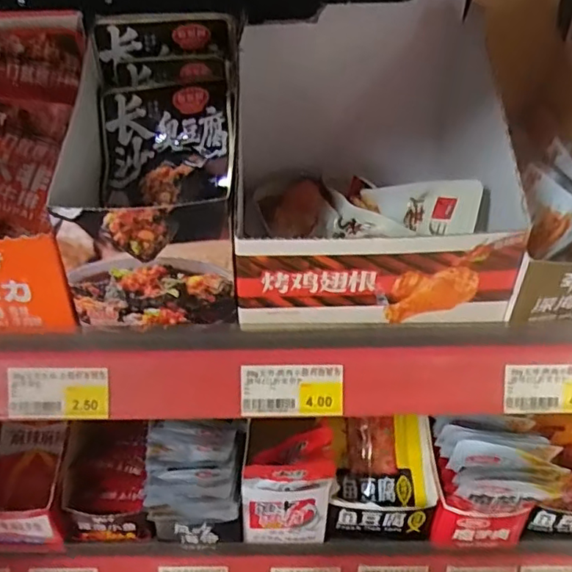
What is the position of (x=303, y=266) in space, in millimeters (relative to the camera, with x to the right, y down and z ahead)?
(10, -11, 321)

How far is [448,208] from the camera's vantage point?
0.370 meters

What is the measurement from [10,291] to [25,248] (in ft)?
0.107

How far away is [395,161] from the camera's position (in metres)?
0.457

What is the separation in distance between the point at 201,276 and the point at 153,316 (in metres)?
0.041

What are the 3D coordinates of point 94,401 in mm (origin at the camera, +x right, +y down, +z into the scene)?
(-116, 70, 337)

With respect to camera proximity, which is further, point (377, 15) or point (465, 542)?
point (465, 542)

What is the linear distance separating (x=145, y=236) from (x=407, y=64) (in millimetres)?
246

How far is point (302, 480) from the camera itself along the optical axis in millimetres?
433

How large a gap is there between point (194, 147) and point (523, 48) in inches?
9.86

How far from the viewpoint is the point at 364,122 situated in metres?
0.441

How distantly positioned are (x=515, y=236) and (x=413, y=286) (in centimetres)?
6.0

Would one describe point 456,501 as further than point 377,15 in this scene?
Yes

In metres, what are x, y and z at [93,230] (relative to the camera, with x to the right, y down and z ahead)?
(-0.102, -0.030, 0.296)

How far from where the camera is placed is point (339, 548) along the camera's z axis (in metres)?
0.496

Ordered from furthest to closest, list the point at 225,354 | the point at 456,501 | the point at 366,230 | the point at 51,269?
the point at 456,501 → the point at 366,230 → the point at 225,354 → the point at 51,269

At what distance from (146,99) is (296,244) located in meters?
0.149

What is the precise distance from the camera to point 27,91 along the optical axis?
14.89 inches

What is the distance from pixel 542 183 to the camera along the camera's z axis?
1.267ft

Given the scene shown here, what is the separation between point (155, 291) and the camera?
32.2 cm

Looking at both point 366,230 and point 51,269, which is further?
point 366,230

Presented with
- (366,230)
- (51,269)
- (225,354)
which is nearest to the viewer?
(51,269)

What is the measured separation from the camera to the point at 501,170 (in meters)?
0.344
